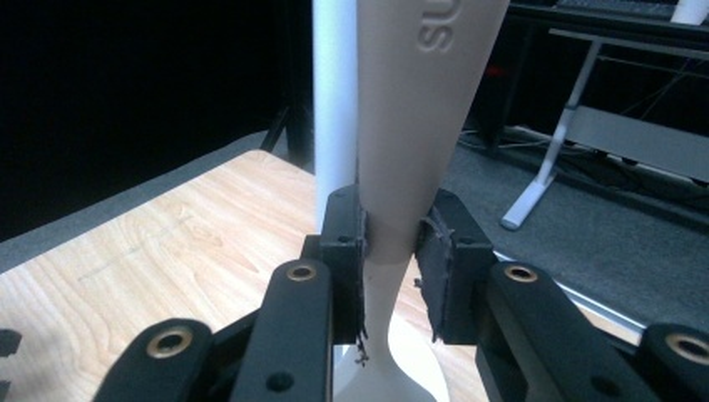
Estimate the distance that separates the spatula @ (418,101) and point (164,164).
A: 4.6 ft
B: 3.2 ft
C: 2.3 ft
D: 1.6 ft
A

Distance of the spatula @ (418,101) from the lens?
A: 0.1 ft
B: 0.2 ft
B

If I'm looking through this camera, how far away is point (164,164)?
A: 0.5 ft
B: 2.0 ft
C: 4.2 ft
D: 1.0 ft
C

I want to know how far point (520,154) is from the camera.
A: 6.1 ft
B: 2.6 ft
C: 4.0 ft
A

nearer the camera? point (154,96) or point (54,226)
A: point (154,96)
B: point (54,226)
A

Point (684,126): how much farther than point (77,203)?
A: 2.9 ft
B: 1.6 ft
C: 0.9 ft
C

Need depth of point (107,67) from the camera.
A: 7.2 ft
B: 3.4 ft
B

